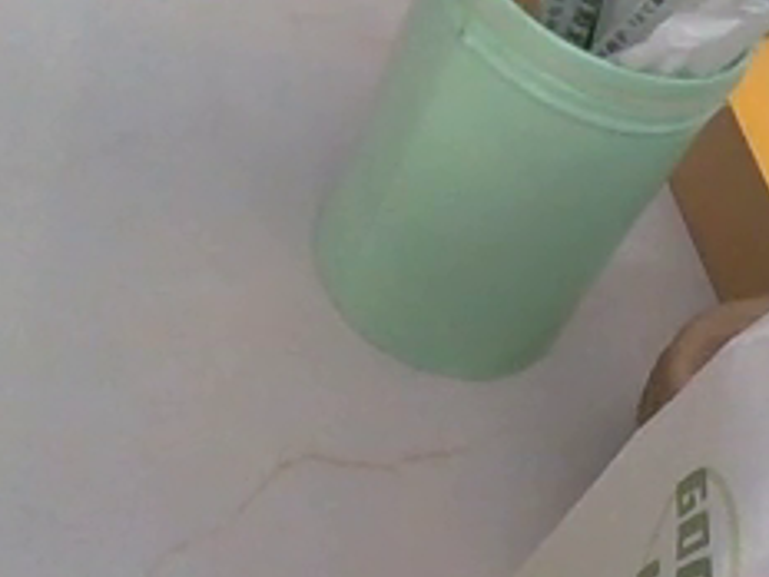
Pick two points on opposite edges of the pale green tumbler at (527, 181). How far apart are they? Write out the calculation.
Real size ≈ 9.2 cm
Endpoints: (384, 80), (614, 243)
Size in the image = √((614 - 384)² + (243 - 80)²) = 282 px
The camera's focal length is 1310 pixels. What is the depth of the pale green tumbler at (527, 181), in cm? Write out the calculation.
Depth = focal length · real size / size in the image = 1310 · 9.2 / 282 = 42.7 cm
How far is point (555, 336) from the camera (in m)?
0.508
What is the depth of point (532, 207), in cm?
41.7
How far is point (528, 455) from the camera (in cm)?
48.6
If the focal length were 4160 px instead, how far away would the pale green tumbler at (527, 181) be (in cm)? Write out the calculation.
Depth = focal length · real size / size in the image = 4160 · 9.2 / 282 = 135.7 cm
